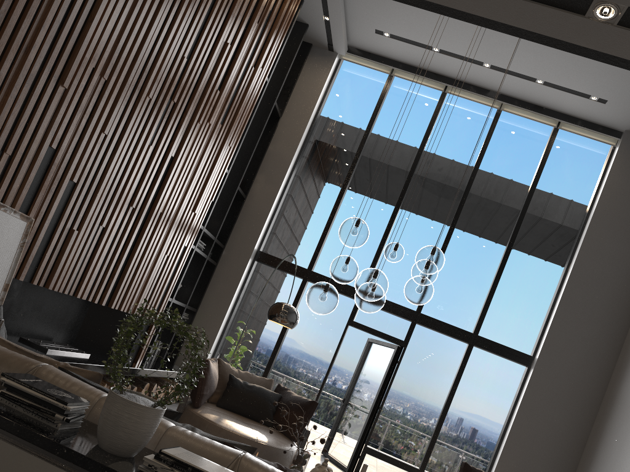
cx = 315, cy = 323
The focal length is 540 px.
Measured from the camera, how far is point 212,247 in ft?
24.8

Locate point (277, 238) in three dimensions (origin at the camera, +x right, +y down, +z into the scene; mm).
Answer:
(-578, -1298, 8230)

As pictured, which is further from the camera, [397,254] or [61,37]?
[397,254]

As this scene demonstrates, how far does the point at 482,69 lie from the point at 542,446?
5.25 metres

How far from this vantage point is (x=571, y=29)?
182 centimetres

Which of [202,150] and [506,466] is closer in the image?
[202,150]

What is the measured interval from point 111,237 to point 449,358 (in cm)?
490

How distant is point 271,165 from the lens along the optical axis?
809 centimetres

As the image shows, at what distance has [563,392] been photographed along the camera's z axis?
23.7 ft

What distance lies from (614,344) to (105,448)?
281 inches

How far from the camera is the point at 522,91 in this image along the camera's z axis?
763 cm

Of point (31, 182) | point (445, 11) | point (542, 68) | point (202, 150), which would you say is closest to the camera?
point (445, 11)

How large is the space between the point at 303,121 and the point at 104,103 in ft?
14.8

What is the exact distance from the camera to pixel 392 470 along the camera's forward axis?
7.60 m

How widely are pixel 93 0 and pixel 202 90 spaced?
71.1 inches

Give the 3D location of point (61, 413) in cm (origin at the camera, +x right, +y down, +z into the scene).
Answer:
(-92, 33, 196)

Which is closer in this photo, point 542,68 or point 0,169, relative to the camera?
point 0,169

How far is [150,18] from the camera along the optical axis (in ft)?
13.8

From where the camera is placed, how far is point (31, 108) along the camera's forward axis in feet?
11.3

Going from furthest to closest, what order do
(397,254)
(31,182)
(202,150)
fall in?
(202,150) > (397,254) > (31,182)

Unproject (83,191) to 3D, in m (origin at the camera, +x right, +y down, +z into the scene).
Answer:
(-1.82, -1.04, 4.25)

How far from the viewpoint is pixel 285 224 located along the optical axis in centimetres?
824

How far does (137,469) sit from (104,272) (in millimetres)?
3532
